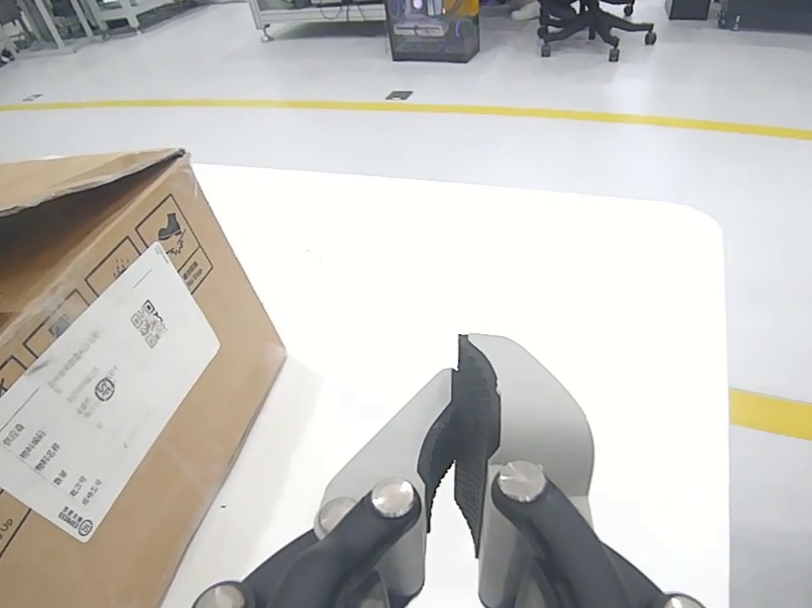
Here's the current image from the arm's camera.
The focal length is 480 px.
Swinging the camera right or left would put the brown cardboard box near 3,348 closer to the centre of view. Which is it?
left
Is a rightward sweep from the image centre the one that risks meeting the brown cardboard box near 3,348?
no
